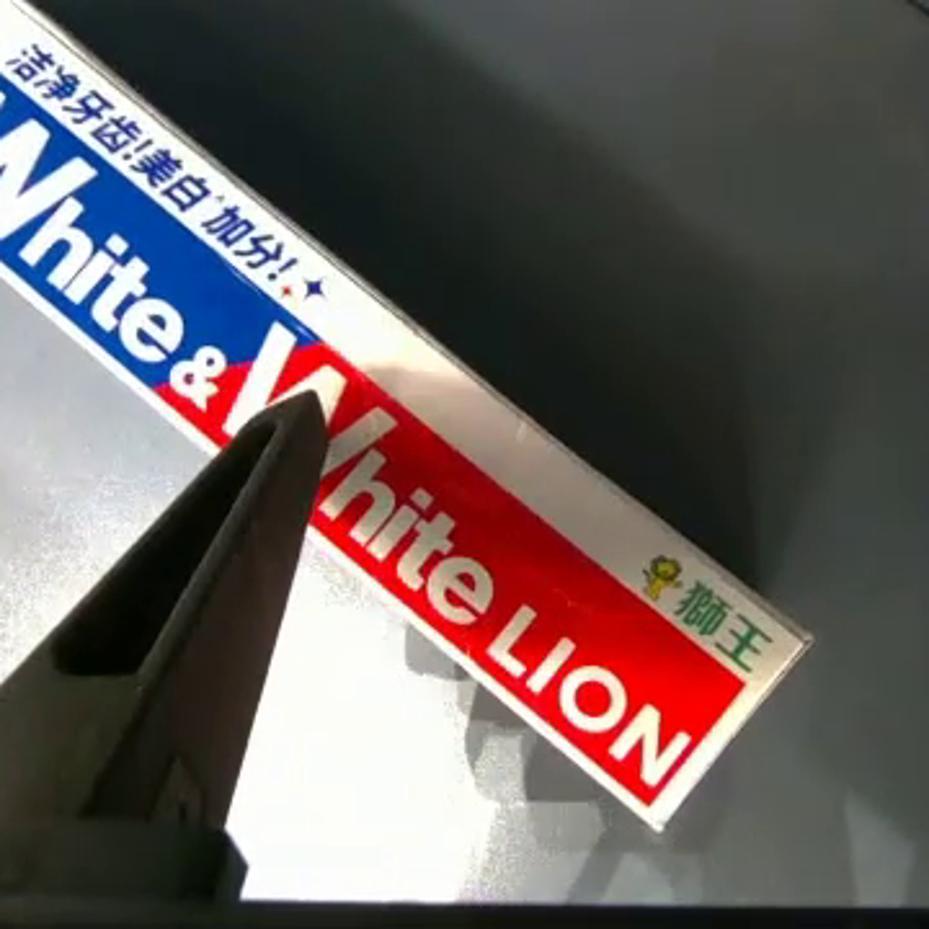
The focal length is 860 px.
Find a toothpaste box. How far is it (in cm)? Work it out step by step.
Pixel: (630, 649)
Opposite edges: (192, 440), (337, 261)
Apparent size = √((337 - 192)² + (440 - 261)²) = 230 px
Physical size ≈ 3.6 cm
Distance from the camera = focal length × physical size / apparent size = 860 × 3.6 / 230 = 13.5 cm
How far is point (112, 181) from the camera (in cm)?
13.9
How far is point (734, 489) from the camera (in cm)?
17.9
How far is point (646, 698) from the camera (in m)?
0.13
